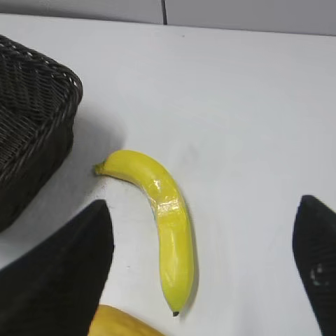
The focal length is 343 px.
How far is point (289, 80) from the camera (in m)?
0.443
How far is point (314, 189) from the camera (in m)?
0.371
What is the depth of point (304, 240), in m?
0.111
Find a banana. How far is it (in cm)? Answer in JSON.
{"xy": [167, 224], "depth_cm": 31.5}
